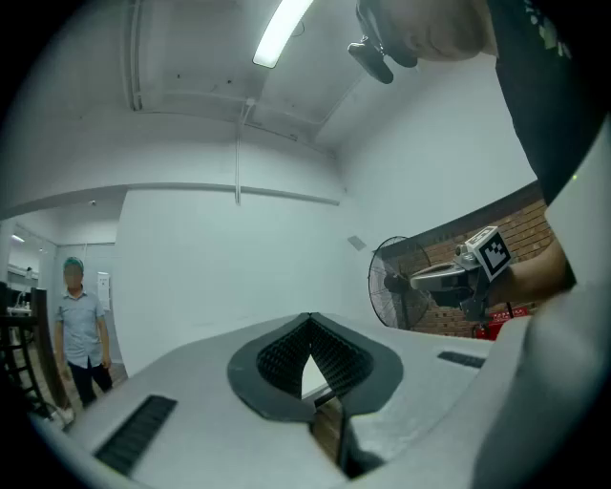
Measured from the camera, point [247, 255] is 1.1 m away.
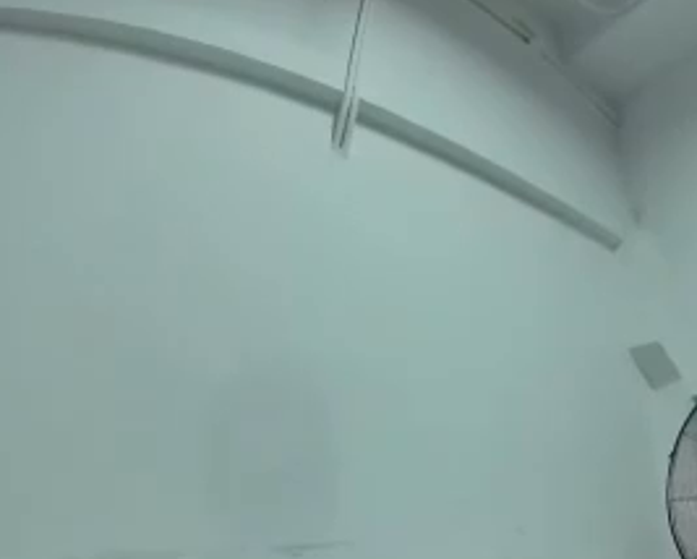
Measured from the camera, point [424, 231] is 1.1 m away.
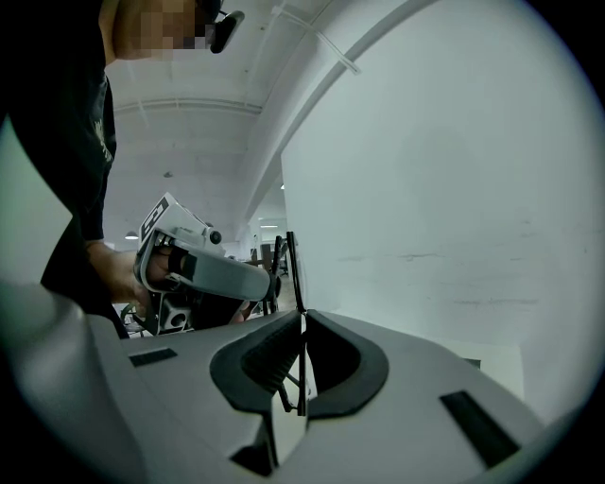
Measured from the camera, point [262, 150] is 1.9 m away.
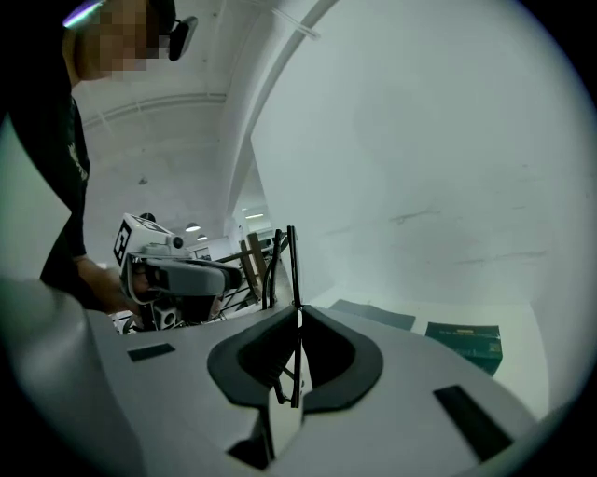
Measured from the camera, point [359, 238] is 0.5 m away.
